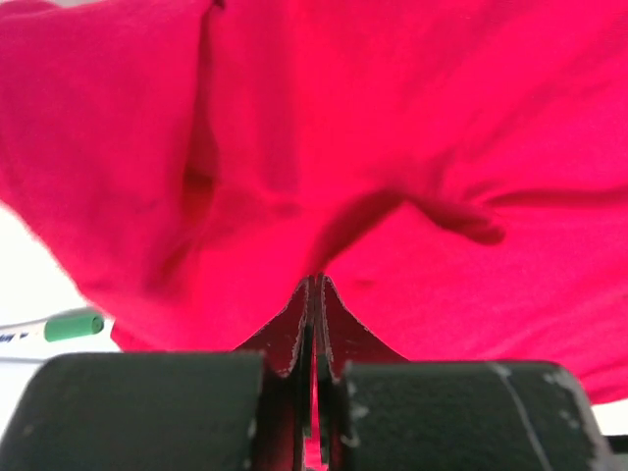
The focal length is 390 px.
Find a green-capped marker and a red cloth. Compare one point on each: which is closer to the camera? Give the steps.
Green-capped marker: pixel (81, 323), depth ~ 21.4 cm
Red cloth: pixel (201, 154), depth ~ 15.2 cm
Compare the depths: 15.2 < 21.4
Closer: red cloth
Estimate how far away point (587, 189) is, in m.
0.173
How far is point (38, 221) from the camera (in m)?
0.129
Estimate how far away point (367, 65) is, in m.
0.134
